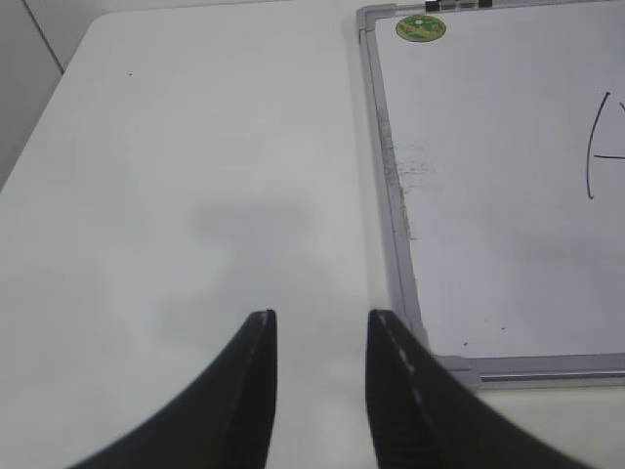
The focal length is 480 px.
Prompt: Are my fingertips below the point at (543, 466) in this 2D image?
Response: no

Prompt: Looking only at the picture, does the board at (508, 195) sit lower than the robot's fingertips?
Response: no

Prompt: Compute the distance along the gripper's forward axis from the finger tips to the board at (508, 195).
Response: 0.261 metres

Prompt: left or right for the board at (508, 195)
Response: right

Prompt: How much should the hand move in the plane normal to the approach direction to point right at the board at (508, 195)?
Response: 0.150 metres right, then 0.047 metres down

